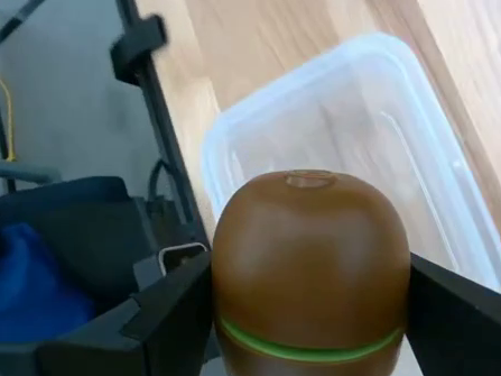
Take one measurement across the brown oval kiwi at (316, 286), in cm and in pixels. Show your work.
True span: about 4.8 cm
Edges: (213, 286), (408, 286)
Apparent span = 408 - 213 = 195 px
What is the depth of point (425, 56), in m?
0.201
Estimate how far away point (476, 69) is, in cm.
18.9
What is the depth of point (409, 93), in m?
0.204
